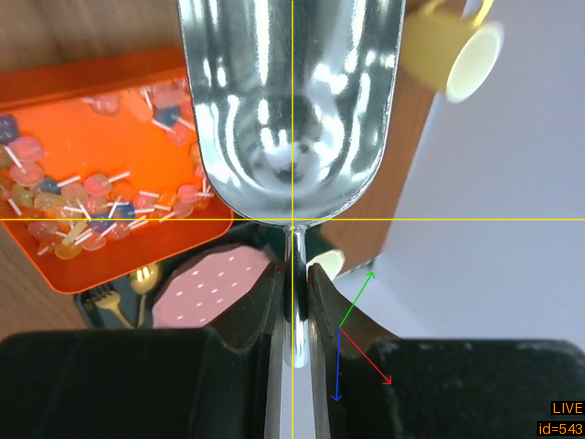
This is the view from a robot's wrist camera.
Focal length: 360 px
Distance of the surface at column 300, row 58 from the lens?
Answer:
9.8 cm
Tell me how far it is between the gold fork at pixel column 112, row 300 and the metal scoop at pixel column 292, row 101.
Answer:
43.1 cm
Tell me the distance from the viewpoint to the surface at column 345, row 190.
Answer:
12.0 cm
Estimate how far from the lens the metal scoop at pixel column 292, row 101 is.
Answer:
10.4 cm
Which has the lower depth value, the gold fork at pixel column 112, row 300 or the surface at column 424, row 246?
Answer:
The gold fork at pixel column 112, row 300
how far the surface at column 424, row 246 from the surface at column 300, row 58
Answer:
65.9 cm
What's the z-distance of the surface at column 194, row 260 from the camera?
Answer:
46.9 cm
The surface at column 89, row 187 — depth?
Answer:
33.6 cm
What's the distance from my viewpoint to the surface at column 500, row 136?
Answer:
50.8 cm
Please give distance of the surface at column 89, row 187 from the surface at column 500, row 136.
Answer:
52.3 cm
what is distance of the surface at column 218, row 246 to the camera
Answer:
48.3 cm
